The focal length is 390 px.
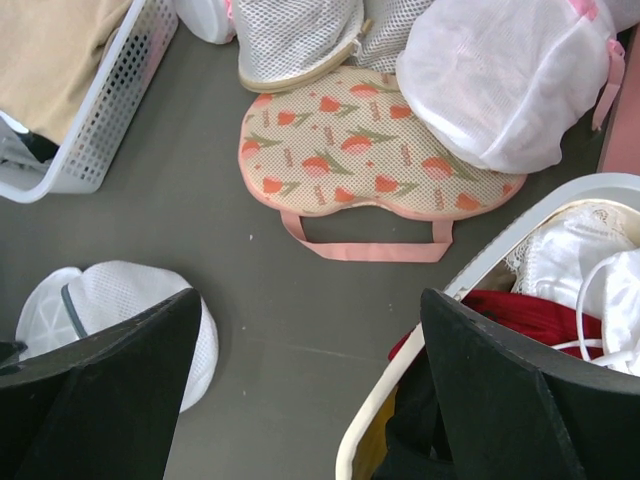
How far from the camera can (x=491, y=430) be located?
9.0cm

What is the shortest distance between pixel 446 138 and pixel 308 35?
0.194 metres

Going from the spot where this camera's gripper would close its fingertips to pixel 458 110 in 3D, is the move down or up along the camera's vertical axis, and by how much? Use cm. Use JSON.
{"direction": "up", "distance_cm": 13.0}

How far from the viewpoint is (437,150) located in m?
0.388

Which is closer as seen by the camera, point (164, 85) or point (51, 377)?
point (51, 377)

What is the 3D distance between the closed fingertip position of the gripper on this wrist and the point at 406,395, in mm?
106

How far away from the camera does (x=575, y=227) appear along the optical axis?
241 mm

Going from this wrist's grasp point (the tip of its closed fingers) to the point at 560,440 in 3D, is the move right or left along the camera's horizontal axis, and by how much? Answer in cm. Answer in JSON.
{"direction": "right", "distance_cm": 4.4}

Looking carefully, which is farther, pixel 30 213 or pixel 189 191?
pixel 30 213

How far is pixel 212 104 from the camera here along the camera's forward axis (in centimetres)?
51.6

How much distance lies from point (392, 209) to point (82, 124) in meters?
0.349

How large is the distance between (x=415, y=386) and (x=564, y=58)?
0.277 m

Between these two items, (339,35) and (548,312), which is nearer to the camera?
(548,312)

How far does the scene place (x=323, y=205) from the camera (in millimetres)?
416

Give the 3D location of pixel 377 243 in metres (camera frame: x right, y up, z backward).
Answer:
(0.064, 0.000, -0.437)

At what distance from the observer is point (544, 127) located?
0.325 metres

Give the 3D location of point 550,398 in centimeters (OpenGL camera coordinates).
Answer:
(4.0, -2.7, -6.8)

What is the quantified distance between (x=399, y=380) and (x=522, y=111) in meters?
0.235

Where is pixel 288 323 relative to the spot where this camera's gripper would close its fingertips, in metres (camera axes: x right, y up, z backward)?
(-0.032, -0.071, -0.296)

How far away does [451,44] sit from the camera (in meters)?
0.319

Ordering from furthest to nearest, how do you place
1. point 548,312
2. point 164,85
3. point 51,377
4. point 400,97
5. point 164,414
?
point 164,85 → point 400,97 → point 548,312 → point 164,414 → point 51,377

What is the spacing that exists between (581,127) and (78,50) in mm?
560

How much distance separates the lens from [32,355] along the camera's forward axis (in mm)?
485

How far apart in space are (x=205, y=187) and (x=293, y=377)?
256 mm

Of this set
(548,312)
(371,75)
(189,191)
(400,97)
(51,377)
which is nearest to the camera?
(51,377)

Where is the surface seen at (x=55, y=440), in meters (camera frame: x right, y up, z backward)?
(-0.045, -0.033, -0.065)

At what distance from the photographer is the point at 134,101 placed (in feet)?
1.698
